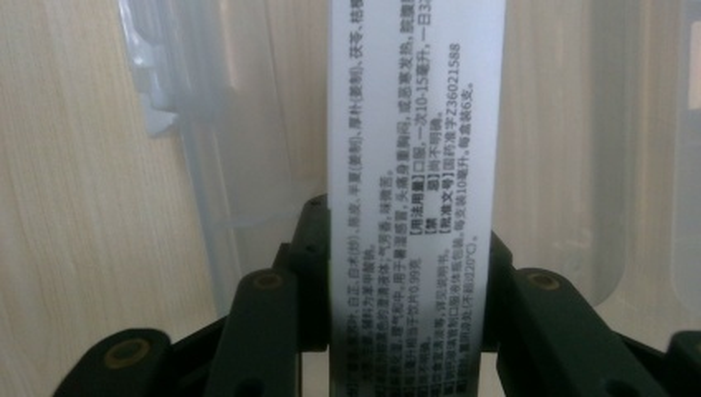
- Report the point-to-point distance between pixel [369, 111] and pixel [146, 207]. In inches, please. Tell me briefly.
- About 6.8 inches, straight-line.
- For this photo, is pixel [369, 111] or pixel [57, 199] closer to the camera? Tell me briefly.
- Pixel [369, 111], it seems.
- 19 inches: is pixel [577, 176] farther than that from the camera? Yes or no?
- No
